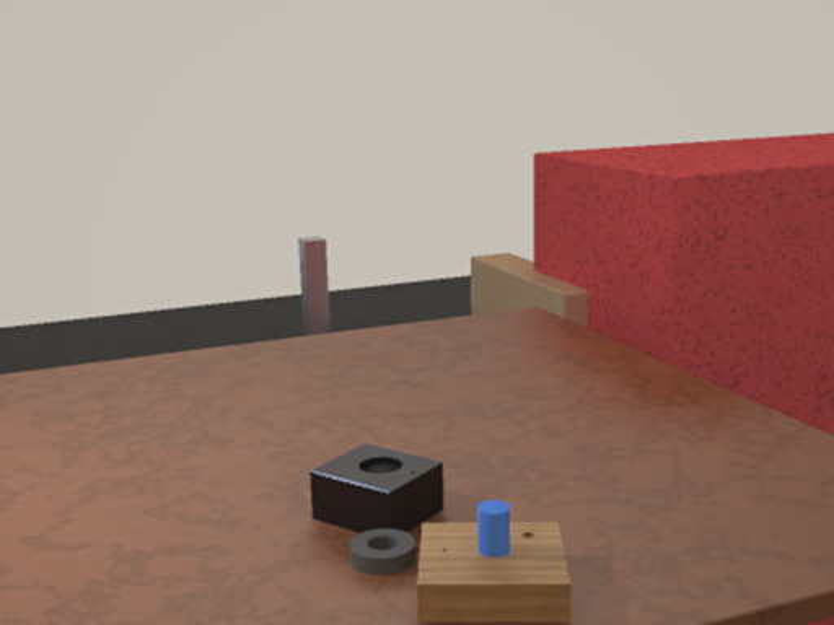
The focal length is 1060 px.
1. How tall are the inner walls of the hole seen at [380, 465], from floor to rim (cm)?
0.9 cm
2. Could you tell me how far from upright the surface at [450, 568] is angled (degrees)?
90 degrees
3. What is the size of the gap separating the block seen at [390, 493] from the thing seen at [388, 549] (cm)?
0.6 cm
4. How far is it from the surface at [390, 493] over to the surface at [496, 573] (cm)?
18.0 cm
